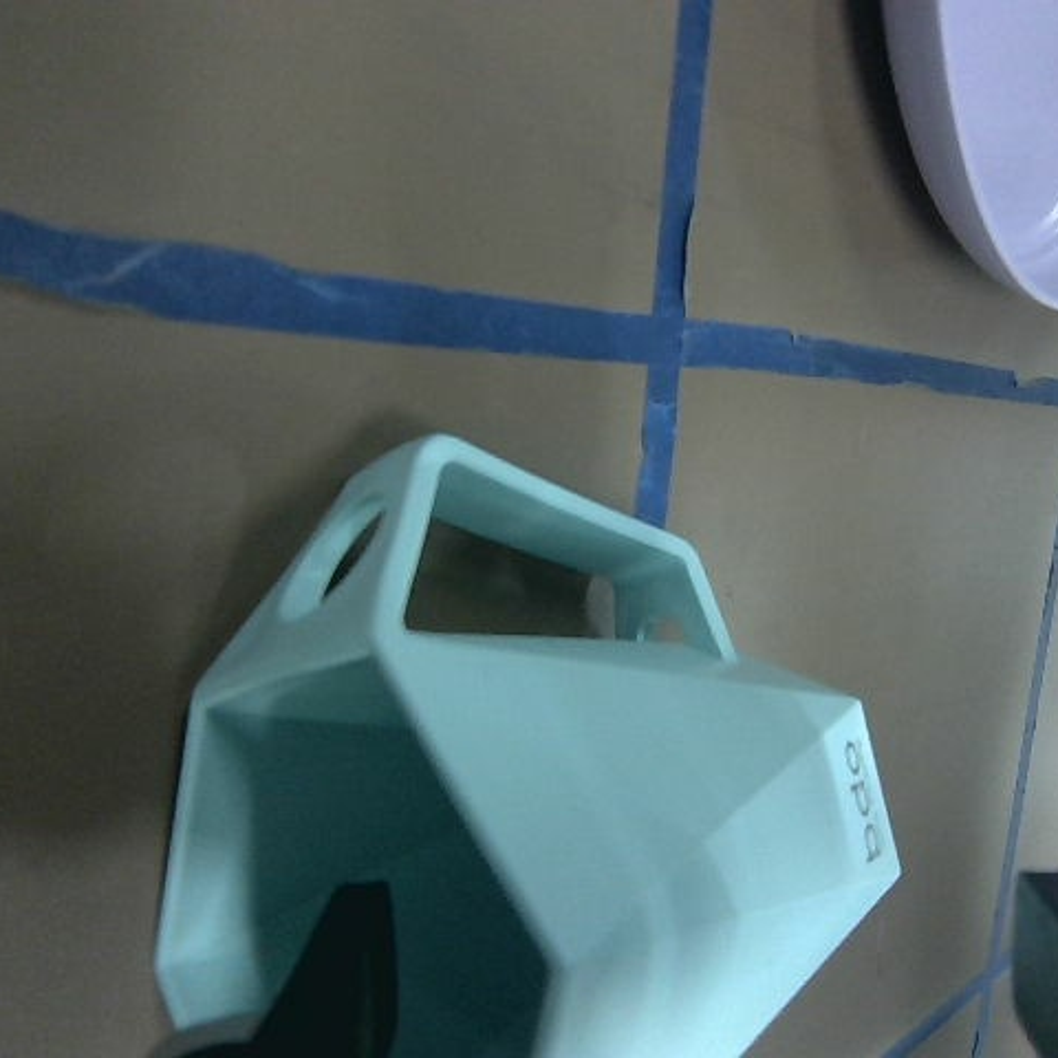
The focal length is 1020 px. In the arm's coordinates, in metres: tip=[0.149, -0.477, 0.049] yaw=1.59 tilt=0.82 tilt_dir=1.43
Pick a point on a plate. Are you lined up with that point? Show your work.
Plate: at (1050, 111)
Going straight down, the gripper lands at: (698, 899)
Gap right in the image ≈ 0.223 m
Gap up in the image ≈ 0.145 m
Image right, in the arm's axes = (cos(yaw), sin(yaw)) = (cos(1.59), sin(1.59)) = (-0.019, 1.000)
Image up, in the arm's axes = (-sin(yaw), cos(yaw)) = (-1.000, -0.019)
Move = gap right × image right + gap up × image up = 0.223 × (-0.019, 1.000) + 0.145 × (-1.000, -0.019) = (-0.149, 0.220) m
New position = tip + move = (0.149, -0.477) + (-0.149, 0.220) = (0.000, -0.257) m
Length of the move = √((-0.149)² + 0.220²) = 0.266 m
Lined up (within 0.02 m)? 0.266 ≥ 0.02, so no
